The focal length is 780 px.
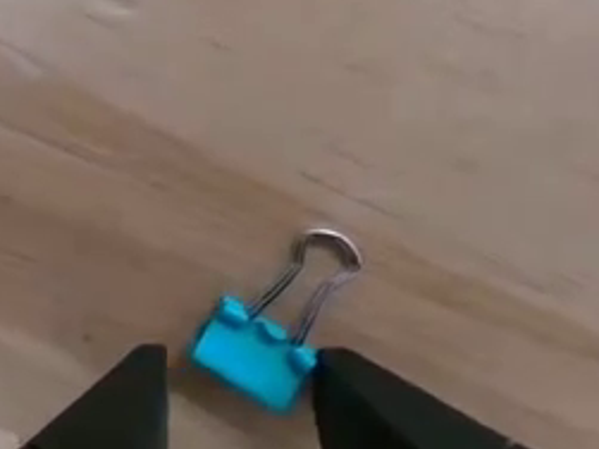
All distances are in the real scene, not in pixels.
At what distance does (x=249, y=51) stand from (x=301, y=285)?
30 mm

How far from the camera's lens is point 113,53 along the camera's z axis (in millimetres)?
89

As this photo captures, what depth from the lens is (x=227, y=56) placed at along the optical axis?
9.0 cm

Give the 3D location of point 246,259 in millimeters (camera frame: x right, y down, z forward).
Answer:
(-7, 4, 98)

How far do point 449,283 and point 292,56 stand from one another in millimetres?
35

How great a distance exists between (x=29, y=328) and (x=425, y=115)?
57mm

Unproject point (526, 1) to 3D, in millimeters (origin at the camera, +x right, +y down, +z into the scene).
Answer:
(25, -25, 92)

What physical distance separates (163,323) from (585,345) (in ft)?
0.18

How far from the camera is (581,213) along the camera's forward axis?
0.10 metres

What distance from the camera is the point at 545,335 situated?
10.5cm

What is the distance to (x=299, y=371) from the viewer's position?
0.339ft

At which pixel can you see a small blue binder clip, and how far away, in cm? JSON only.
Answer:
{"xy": [254, 352], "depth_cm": 10.2}

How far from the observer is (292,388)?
0.10 m

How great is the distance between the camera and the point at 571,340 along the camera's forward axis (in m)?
0.10

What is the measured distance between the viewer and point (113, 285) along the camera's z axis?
0.10m
